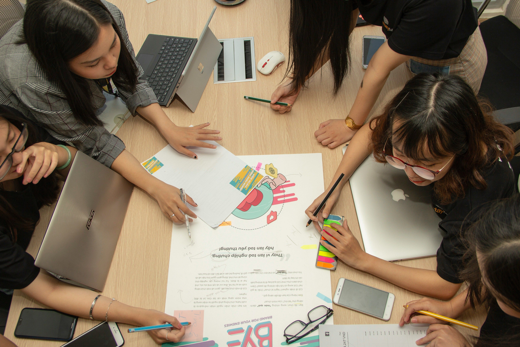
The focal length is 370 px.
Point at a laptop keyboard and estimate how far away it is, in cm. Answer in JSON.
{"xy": [169, 66], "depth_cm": 111.1}
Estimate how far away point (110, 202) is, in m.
0.886
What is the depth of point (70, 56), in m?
0.790
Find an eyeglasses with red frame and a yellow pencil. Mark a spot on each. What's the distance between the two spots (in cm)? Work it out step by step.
Eyeglasses with red frame: pixel (414, 167), depth ~ 79.8 cm
Yellow pencil: pixel (445, 319), depth ~ 75.5 cm
Offset across the image ~ 30.9 cm
Depth offset = 79.8 - 75.5 = 4.3 cm
Total distance = sqrt(offset across the image**2 + depth offset**2) = sqrt(30.9**2 + 4.3**2) = 31.2 cm
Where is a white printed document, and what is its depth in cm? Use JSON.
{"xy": [206, 178], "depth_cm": 96.4}
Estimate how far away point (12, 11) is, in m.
1.047
